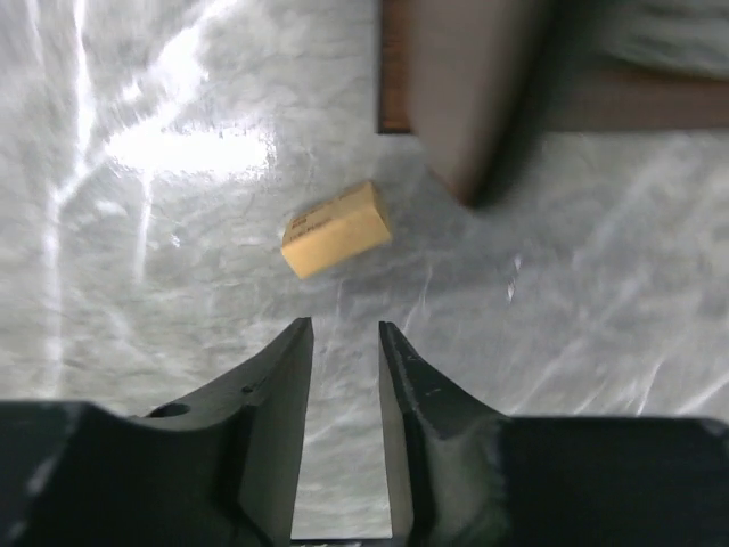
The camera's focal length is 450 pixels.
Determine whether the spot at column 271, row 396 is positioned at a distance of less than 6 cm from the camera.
no

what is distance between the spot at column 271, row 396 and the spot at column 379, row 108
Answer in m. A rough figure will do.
About 0.08 m.

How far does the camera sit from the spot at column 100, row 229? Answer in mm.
154 mm from the camera.

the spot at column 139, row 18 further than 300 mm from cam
no

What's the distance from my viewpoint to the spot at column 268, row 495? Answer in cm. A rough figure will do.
The depth is 8 cm.

